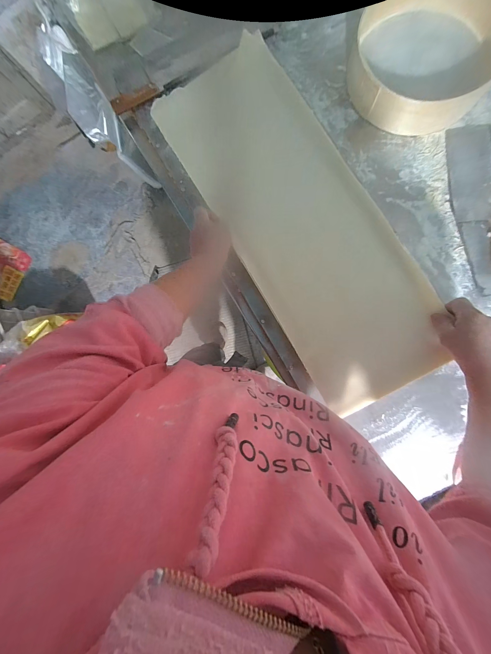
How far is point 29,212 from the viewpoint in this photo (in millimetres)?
1608

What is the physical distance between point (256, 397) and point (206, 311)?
1.077m

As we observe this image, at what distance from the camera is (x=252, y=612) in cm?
9.4

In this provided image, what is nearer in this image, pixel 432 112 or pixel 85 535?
pixel 85 535

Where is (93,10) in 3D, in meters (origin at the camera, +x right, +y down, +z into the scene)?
(-0.367, -0.764, 0.596)

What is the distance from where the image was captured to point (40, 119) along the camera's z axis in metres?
1.521

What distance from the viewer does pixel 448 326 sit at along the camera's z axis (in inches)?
15.16

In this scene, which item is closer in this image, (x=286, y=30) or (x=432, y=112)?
(x=432, y=112)

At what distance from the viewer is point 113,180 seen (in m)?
1.574

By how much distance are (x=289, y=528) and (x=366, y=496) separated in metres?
0.104

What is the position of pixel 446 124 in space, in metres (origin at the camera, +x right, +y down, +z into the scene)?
(0.446, -0.449, 0.548)

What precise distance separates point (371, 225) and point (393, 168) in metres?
0.246

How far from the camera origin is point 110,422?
5.97 inches

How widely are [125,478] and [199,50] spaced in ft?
2.977

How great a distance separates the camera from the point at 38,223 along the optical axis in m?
1.590

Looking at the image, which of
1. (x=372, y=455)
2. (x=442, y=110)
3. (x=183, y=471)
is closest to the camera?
(x=183, y=471)

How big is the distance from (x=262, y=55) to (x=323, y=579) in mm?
735

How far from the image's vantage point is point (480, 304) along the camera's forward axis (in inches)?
20.99

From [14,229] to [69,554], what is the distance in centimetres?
219.4

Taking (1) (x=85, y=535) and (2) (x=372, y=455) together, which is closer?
(1) (x=85, y=535)

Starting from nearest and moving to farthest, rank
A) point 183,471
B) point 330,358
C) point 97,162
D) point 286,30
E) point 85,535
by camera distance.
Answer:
point 85,535
point 183,471
point 330,358
point 286,30
point 97,162

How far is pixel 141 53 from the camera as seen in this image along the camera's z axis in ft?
2.001

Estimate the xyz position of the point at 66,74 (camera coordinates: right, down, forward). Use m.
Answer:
(-0.570, -0.804, 0.785)
